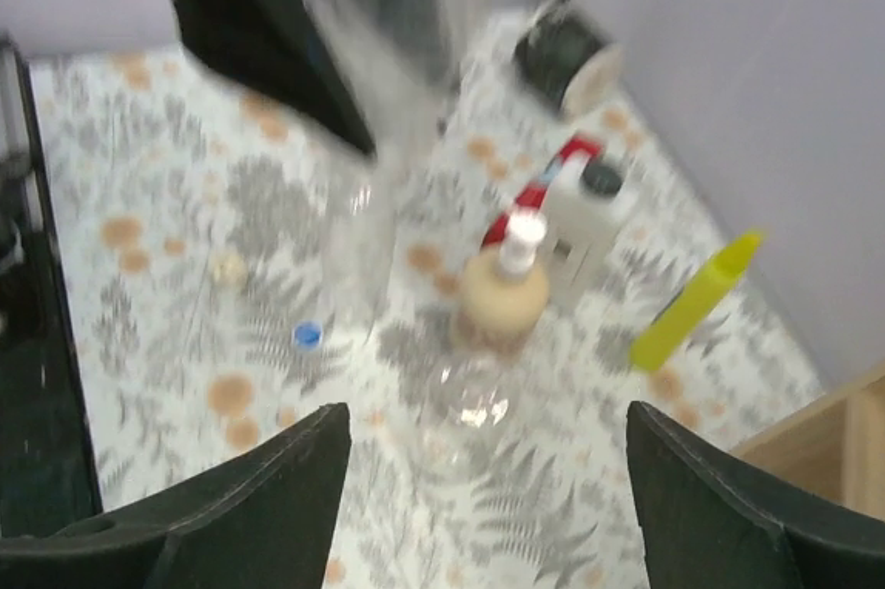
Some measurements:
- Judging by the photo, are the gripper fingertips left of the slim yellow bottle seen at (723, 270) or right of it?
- left
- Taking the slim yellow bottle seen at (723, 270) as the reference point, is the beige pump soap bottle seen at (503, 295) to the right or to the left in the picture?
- left
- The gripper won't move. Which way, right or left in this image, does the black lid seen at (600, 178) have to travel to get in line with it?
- left
